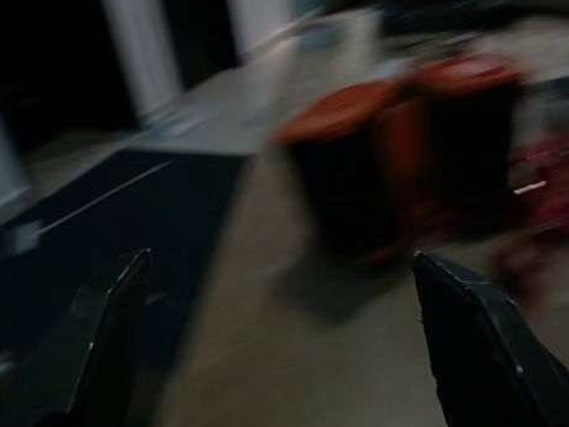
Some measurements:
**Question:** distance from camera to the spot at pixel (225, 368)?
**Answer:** 25.1 cm from the camera.

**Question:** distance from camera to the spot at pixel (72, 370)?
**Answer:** 6.6 cm from the camera.

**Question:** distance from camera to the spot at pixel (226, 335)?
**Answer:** 27.0 cm from the camera.

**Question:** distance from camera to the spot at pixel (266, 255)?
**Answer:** 32.5 cm from the camera.

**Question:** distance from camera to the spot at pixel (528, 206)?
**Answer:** 32.5 cm from the camera.

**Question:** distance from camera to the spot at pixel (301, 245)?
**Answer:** 32.9 cm from the camera.

